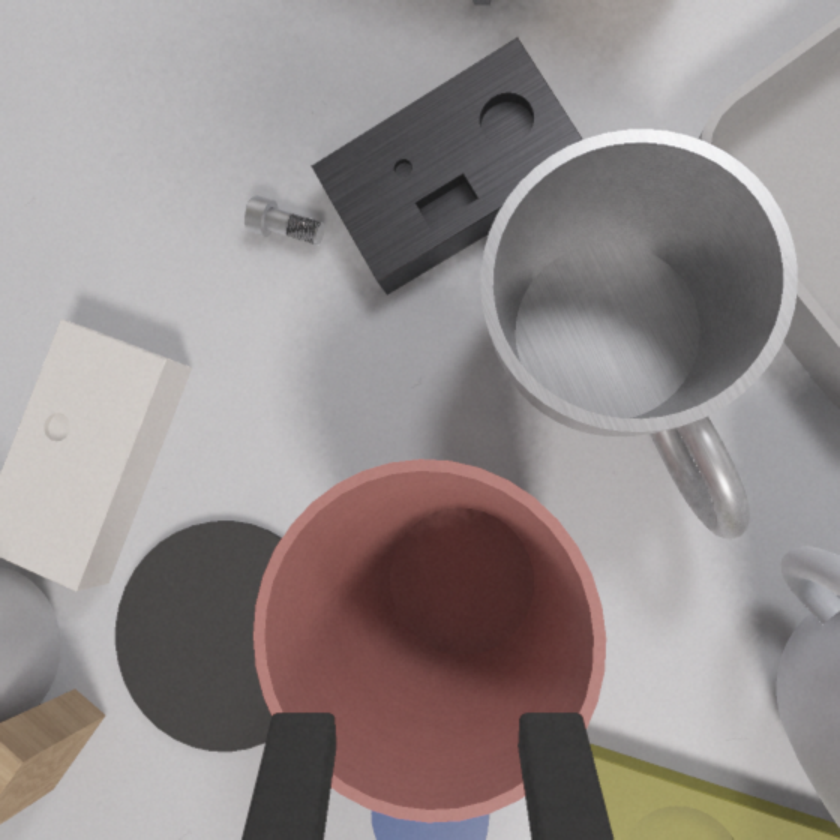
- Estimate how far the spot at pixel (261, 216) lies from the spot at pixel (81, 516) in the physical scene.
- 14.1 cm
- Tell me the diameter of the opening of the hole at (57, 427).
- 1.2 cm
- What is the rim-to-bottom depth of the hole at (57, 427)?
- 0.3 cm
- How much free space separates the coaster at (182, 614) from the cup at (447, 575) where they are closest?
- 2.3 cm
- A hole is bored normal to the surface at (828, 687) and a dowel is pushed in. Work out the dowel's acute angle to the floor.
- 3°
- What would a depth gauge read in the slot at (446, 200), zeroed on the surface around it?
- 0.9 cm
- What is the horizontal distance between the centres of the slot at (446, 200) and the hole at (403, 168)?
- 2.2 cm
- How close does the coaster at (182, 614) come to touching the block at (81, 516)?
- 0.9 cm
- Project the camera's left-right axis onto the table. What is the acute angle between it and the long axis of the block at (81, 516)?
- 69°
